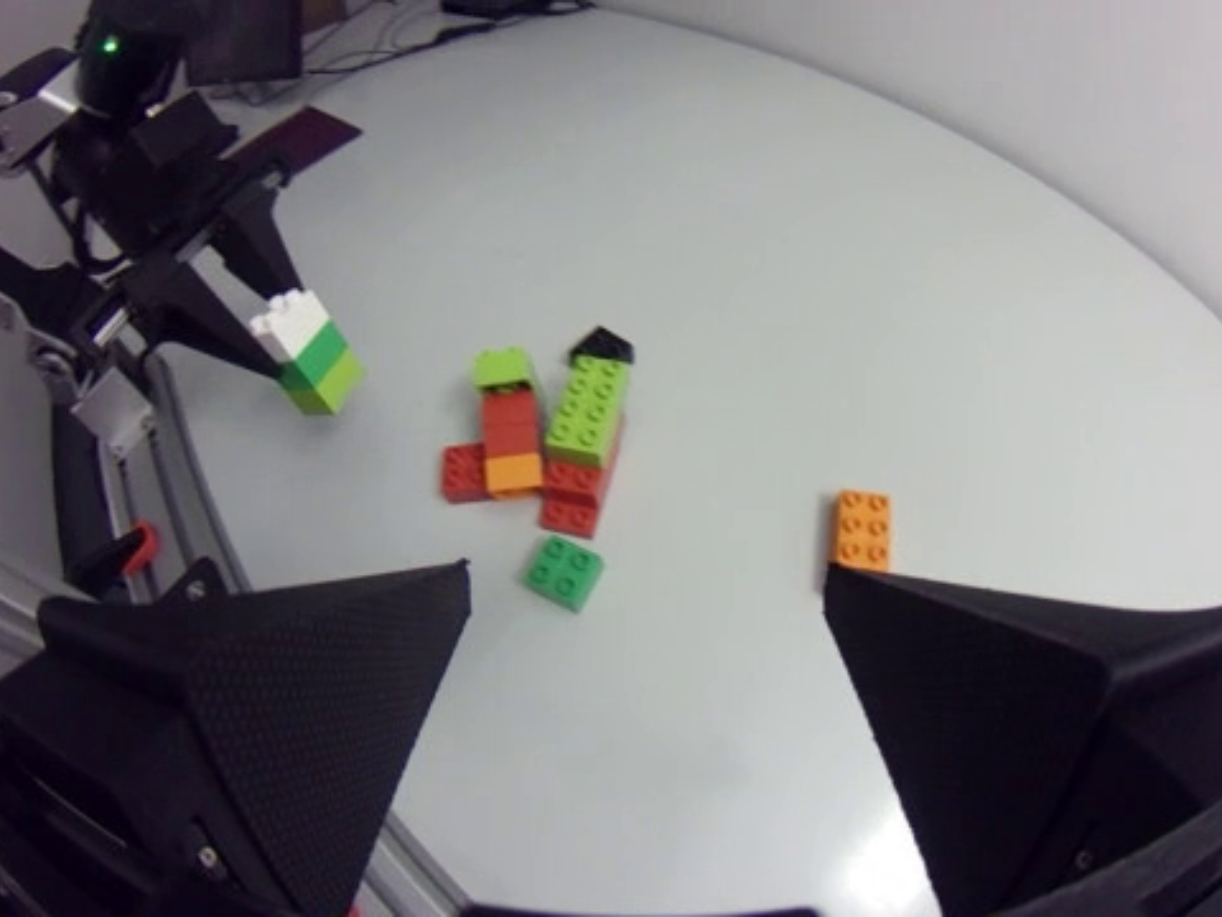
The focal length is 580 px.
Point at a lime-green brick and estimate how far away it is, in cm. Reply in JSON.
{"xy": [316, 398], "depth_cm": 25.4}
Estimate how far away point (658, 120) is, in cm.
59.4
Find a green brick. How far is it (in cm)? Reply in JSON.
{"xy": [561, 576], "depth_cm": 29.7}
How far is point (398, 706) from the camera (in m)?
0.08
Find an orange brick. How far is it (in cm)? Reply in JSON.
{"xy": [861, 543], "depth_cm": 30.4}
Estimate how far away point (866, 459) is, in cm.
35.5
